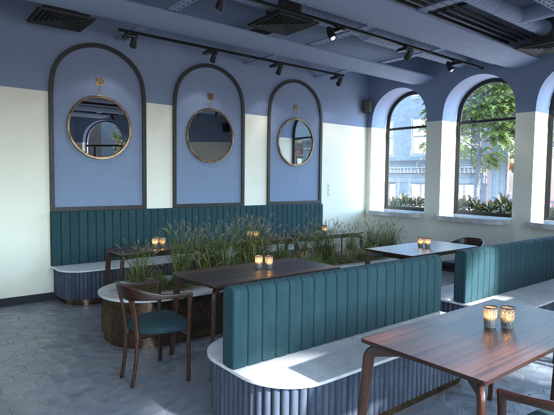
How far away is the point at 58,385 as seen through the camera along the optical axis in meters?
3.68

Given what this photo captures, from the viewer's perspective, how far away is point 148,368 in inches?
159

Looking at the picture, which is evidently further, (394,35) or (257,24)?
(394,35)

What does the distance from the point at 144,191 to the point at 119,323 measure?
9.18 feet

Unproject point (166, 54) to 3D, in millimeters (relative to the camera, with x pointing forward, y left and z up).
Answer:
(7041, 1624, 2243)

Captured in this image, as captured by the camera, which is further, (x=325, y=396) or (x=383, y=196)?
(x=383, y=196)

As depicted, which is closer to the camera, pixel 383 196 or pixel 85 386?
pixel 85 386

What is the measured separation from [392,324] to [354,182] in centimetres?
608

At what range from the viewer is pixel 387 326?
3.79 metres

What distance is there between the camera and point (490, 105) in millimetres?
8352

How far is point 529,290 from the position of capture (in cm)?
508

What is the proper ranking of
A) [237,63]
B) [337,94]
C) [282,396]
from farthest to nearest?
[337,94] → [237,63] → [282,396]

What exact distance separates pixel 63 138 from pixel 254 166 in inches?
121

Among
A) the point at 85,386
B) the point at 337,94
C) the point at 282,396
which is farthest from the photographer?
the point at 337,94

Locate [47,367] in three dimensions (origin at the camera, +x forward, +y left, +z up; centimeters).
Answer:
(404, 193, -135)

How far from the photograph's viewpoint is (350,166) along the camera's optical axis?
9.63 meters

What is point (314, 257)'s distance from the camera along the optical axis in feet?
19.7

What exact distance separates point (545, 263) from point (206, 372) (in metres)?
4.10

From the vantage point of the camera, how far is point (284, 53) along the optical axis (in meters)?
6.77

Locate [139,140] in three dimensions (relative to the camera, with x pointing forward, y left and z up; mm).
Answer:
(6861, 1961, 955)

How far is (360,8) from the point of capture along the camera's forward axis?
16.4 ft

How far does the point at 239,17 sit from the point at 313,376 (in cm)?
552

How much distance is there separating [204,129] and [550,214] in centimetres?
564
